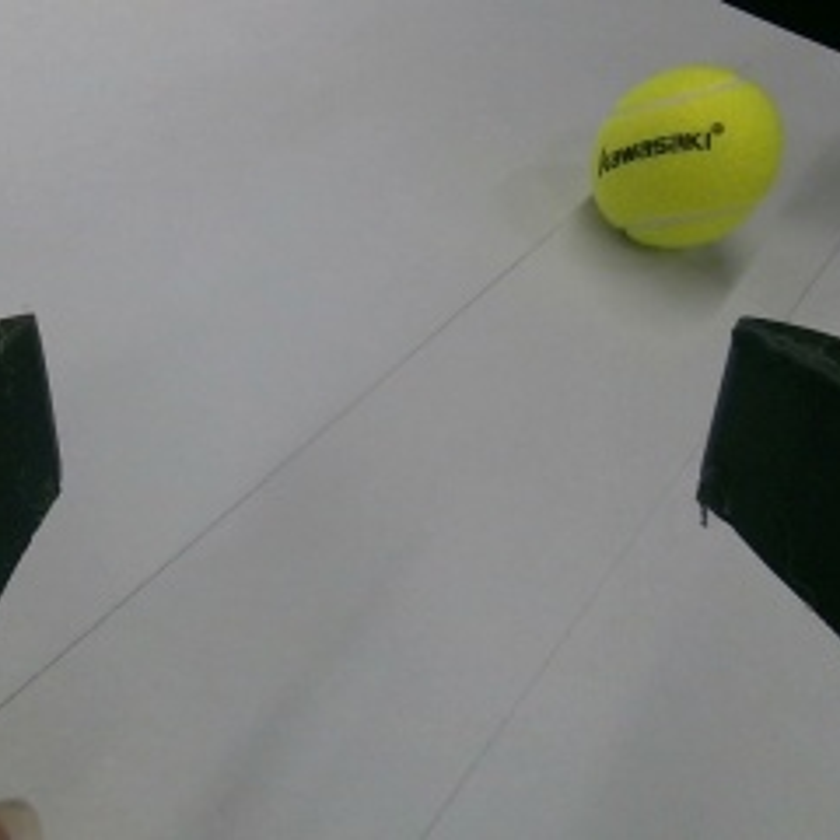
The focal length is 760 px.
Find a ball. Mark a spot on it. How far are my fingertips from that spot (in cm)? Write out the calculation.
Where the fingertips would meet: at (366, 387), depth: about 10.8 cm
Ball: at (691, 155), depth: about 26.6 cm
Forward = object depth - fingertip depth = 26.6 - 10.8 = 15.8 cm
Right of the fingertips: about 12.1 cm
Down from the fingertips: about -8.9 cm
Total distance = sqrt(forward^2 + right^2 + down^2) = sqrt(15.8^2 + 12.1^2 + (-8.9)^2) = 21.8 cm
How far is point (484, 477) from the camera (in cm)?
23.4
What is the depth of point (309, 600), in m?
0.202
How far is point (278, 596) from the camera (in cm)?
20.1
